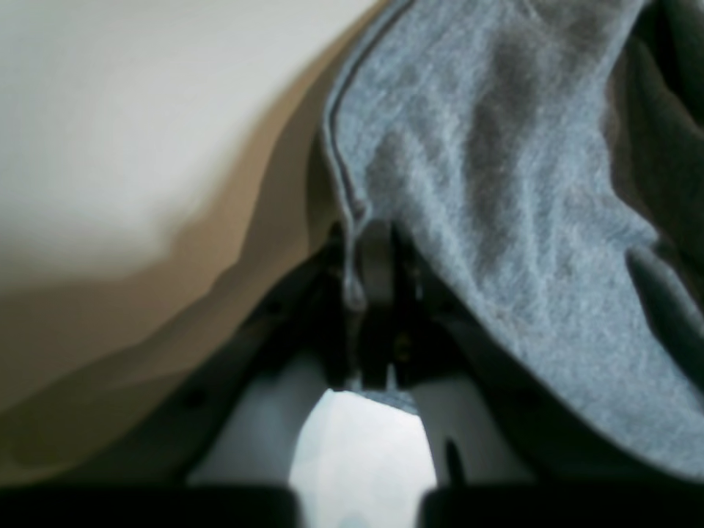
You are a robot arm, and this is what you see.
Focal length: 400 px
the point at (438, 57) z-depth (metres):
0.131
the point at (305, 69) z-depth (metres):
0.120
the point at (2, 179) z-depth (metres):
0.092
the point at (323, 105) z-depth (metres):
0.120
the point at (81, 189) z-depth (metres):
0.097
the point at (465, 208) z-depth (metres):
0.133
